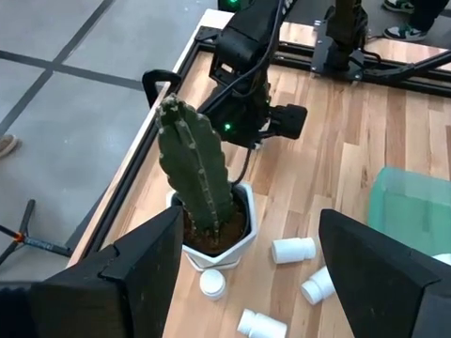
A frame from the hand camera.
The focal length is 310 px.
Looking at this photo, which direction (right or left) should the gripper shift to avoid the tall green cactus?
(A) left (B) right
(B)
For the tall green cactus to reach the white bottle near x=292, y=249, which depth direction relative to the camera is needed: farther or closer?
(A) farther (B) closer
(A)
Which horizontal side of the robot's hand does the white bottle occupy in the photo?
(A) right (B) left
(A)
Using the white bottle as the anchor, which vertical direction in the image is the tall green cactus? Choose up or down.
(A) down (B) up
(B)
